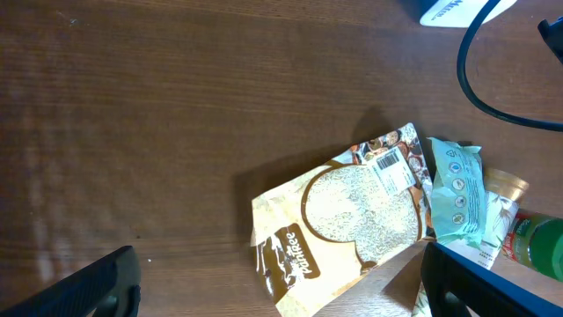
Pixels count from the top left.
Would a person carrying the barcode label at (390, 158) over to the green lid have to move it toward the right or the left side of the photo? right
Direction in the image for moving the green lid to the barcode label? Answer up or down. up
